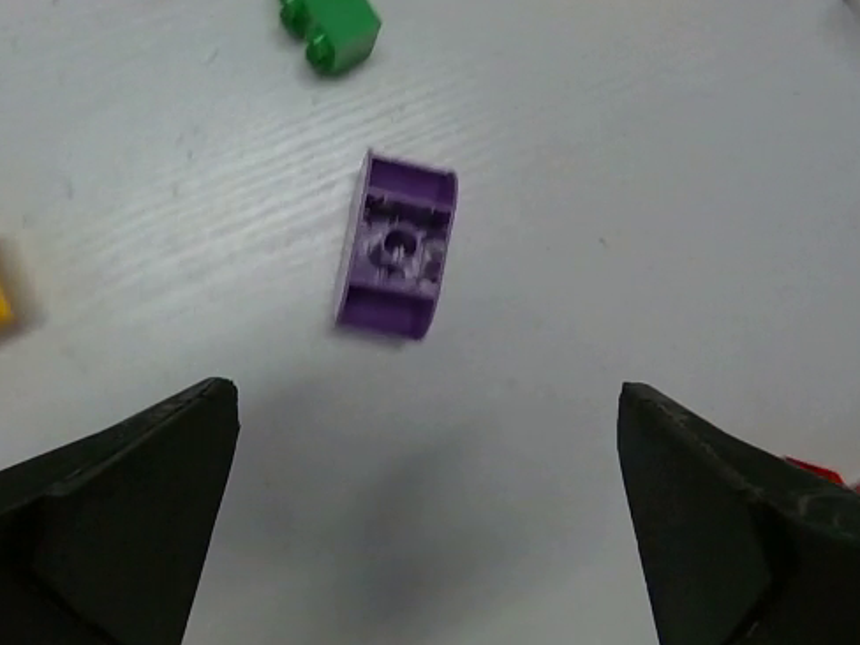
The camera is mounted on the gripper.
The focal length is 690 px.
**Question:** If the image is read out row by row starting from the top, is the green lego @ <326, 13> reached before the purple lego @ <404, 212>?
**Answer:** yes

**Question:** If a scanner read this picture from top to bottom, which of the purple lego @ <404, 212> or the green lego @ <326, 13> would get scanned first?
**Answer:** the green lego

